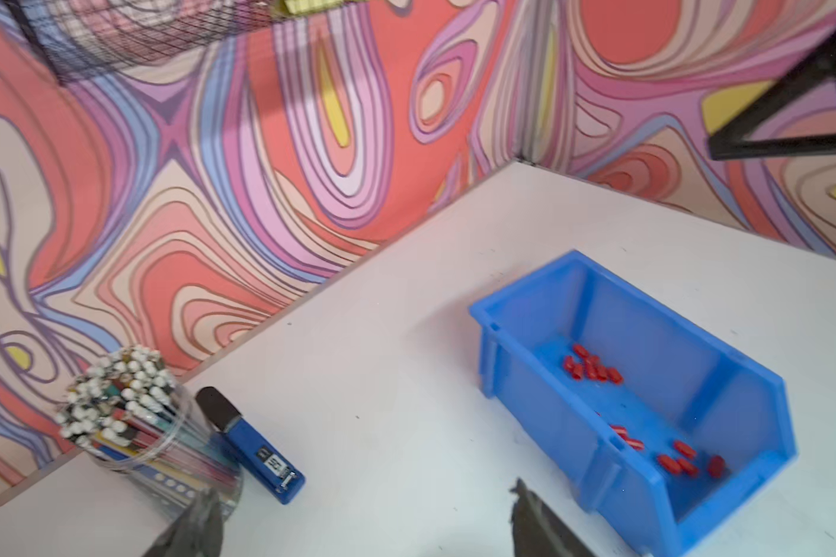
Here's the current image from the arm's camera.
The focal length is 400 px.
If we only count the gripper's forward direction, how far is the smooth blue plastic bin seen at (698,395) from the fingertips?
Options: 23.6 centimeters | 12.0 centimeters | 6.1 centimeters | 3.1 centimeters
23.6 centimeters
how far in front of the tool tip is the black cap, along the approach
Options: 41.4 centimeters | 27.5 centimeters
27.5 centimeters
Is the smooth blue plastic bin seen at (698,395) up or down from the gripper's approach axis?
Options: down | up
down
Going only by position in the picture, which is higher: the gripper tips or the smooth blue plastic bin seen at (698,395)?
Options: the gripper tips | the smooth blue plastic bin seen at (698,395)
the smooth blue plastic bin seen at (698,395)
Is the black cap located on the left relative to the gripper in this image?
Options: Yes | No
Yes
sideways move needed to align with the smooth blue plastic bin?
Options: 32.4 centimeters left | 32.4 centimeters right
32.4 centimeters right
